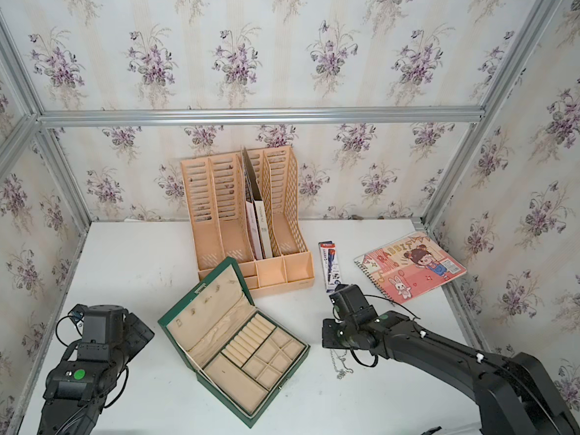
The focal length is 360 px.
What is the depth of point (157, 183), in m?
1.161
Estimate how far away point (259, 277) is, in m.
1.020
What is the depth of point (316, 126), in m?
1.029
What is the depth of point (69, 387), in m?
0.501
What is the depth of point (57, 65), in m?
0.882
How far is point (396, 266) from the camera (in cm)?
110.8
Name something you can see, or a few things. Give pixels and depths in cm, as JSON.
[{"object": "books in file organizer", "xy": [258, 220], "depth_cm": 90.2}, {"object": "peach plastic file organizer", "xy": [215, 190], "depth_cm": 113.1}]
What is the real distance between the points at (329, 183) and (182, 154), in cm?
47.7
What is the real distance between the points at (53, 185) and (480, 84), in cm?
121.8
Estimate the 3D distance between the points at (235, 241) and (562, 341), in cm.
85.3
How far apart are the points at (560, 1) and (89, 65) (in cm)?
106.2
